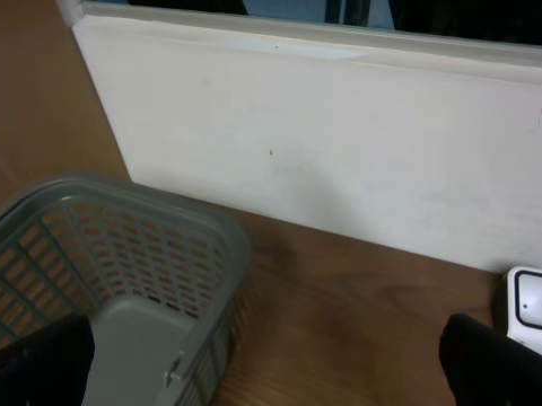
In this picture, how far from the camera is the spot at 387,365? Round it. -> Somewhere near 0.56 meters.
Which is farther away in this picture, the spot at 262,217 or the spot at 524,241? -> The spot at 262,217, I'd say.
distance from camera to the spot at 516,277? Round it. -> 0.57 meters from the camera.
Relative to the camera, is the spot at 247,162 farther off than the spot at 414,117? -> yes
Distance of the spot at 54,297 from the lens? Round it. -> About 0.50 meters from the camera.
